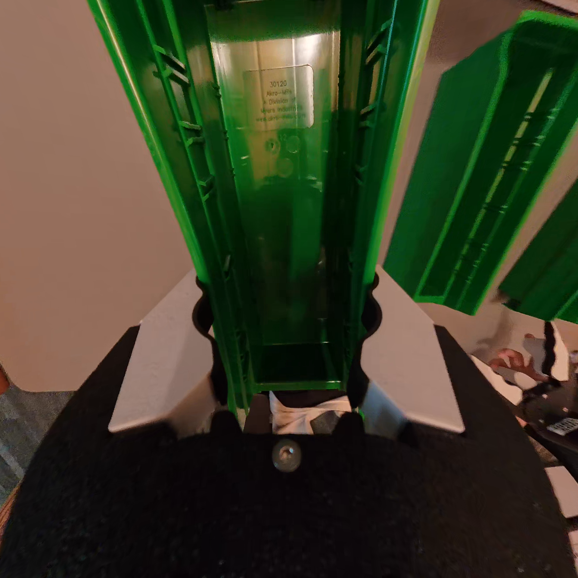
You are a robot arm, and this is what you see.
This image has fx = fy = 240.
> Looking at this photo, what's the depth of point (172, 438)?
6.0 cm
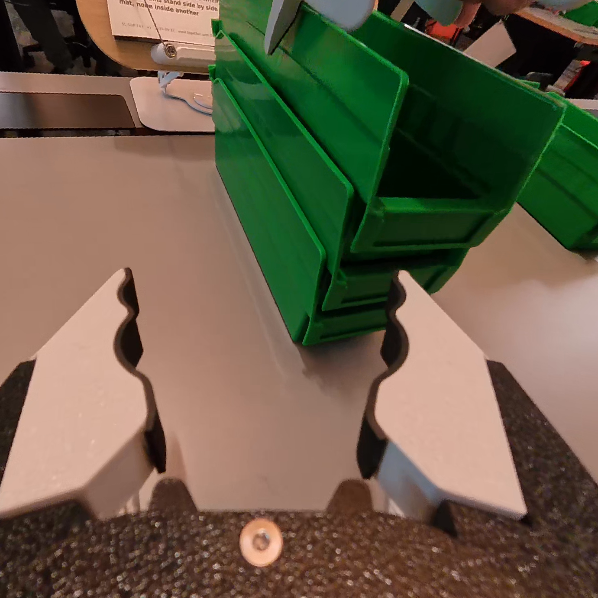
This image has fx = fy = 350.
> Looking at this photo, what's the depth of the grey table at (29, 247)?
27.0 cm
